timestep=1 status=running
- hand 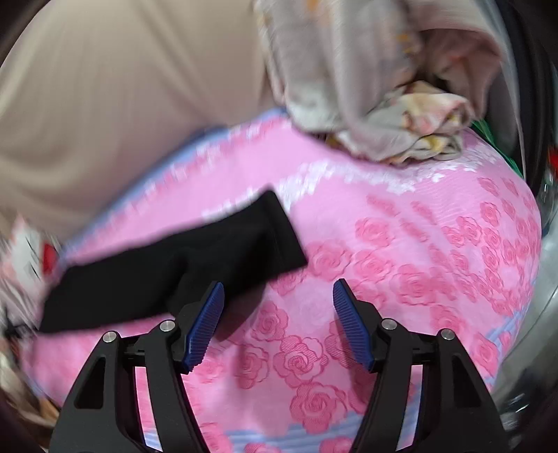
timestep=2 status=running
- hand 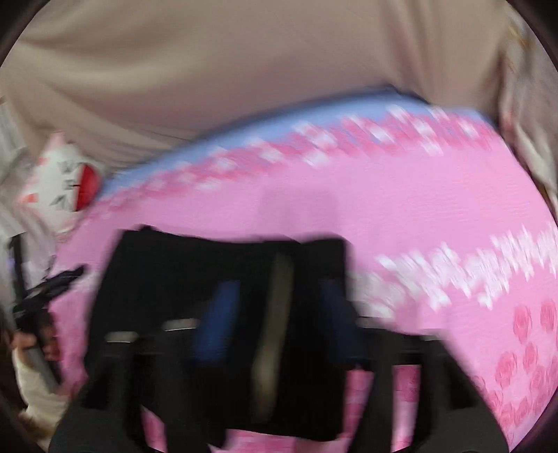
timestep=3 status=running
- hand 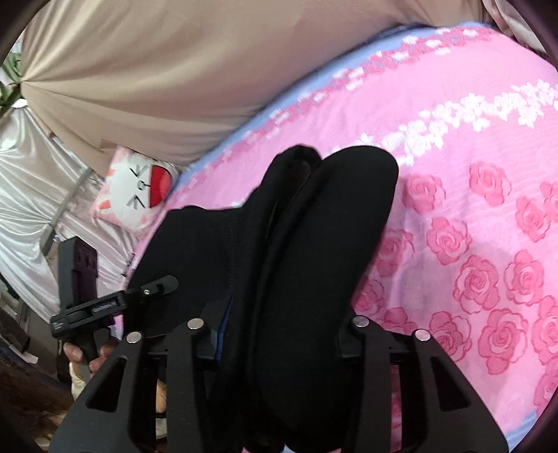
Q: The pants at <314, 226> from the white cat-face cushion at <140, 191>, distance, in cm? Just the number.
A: 89.2
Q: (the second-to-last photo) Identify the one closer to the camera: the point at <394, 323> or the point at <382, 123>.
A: point at <394, 323>
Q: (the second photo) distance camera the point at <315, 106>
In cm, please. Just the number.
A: 39.5
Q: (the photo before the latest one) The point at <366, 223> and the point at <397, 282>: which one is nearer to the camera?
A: point at <397, 282>
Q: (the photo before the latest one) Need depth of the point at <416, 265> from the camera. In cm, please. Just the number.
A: 16.8
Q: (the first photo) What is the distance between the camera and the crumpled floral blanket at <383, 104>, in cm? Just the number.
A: 24.5
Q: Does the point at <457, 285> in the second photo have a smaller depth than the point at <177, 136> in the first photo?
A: Yes.
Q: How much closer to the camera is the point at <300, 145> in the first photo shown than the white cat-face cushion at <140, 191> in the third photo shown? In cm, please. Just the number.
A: 45.0
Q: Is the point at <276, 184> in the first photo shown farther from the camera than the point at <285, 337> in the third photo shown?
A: Yes.
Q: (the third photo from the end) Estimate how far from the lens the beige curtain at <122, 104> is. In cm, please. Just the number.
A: 35.7
